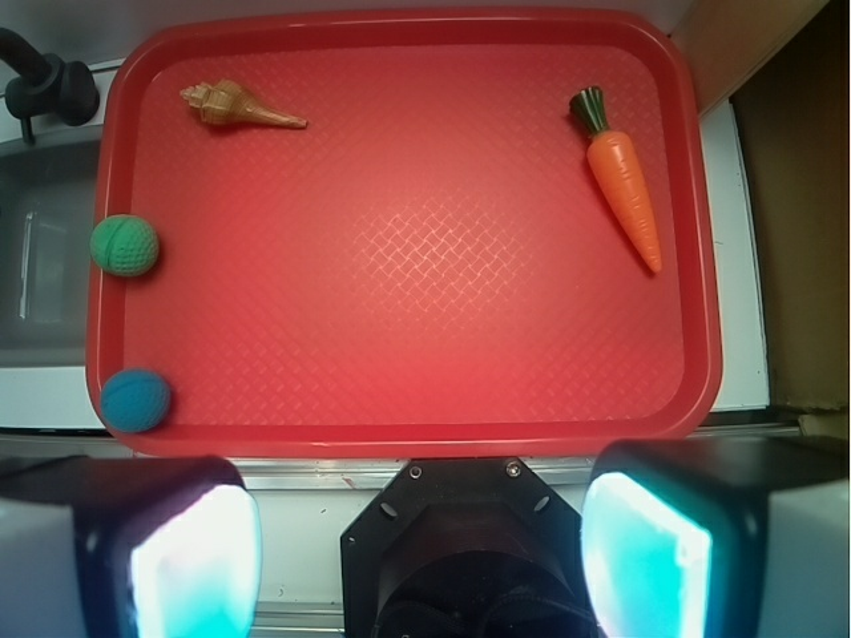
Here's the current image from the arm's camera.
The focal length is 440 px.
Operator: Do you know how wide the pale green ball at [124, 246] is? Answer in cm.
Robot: 4.5 cm
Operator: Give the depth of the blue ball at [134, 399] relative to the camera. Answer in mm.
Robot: 281 mm
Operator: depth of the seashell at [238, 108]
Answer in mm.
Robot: 315 mm
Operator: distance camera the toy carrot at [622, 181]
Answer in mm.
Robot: 294 mm
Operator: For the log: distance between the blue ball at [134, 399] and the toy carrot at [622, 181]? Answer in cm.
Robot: 35.9 cm
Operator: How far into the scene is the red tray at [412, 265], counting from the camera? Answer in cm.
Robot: 31.3 cm
